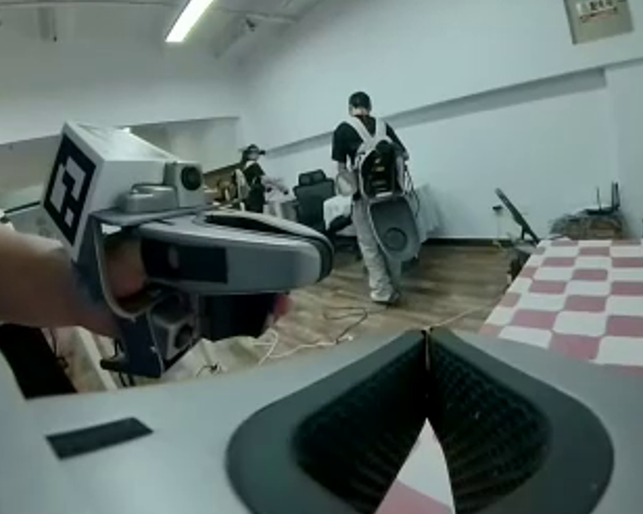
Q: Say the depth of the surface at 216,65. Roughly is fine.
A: I'd say 4.48 m.
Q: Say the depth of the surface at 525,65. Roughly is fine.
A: I'd say 1.76 m.
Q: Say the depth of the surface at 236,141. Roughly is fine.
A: I'd say 5.56 m.
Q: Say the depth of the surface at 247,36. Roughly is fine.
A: I'd say 3.88 m.
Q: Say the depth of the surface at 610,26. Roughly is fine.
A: I'd say 1.15 m.
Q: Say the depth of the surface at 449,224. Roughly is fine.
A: I'd say 3.06 m.
